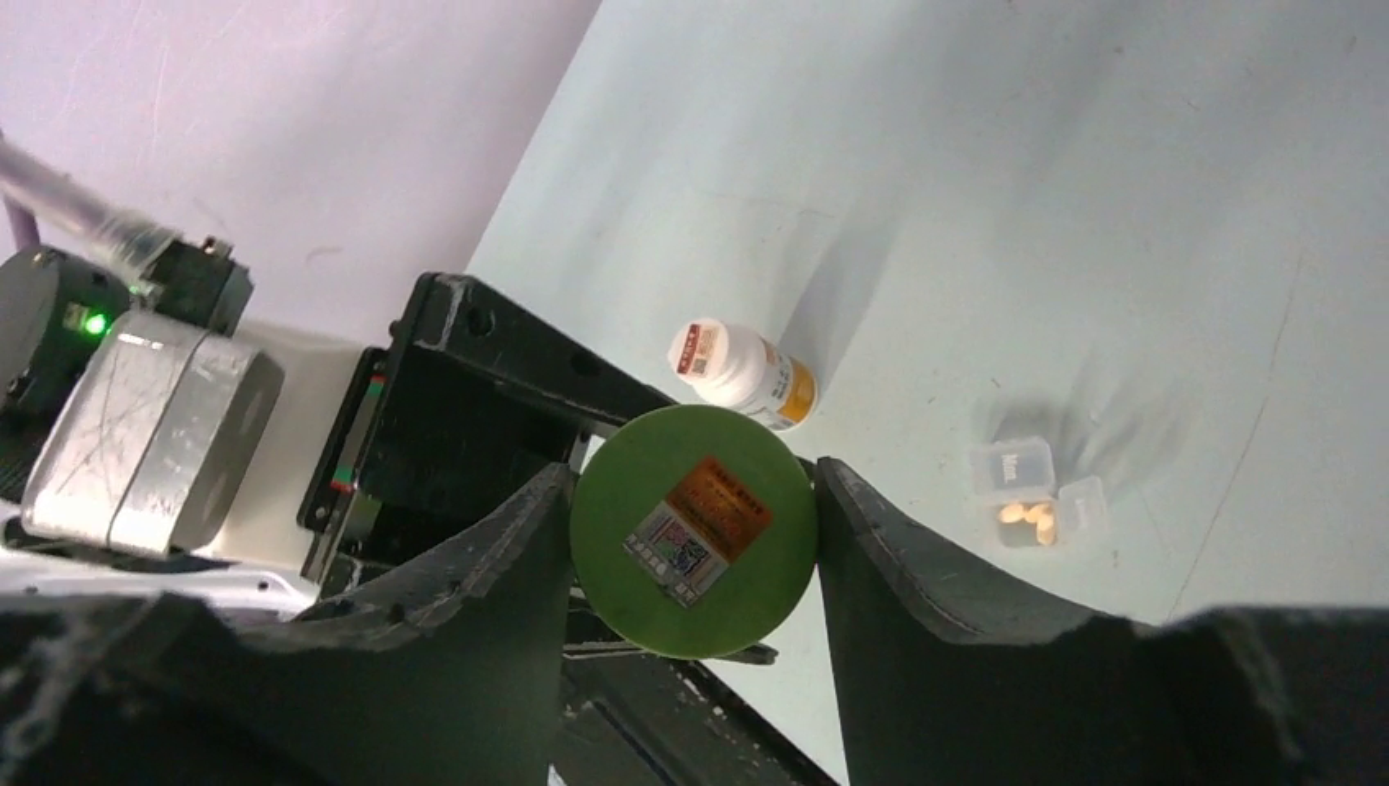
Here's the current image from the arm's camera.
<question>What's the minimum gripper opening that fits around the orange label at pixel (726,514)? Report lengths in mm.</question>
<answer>17 millimeters</answer>
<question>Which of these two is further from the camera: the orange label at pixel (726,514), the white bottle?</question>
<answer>the white bottle</answer>
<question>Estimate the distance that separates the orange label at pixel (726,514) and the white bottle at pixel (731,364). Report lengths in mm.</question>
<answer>269 millimeters</answer>
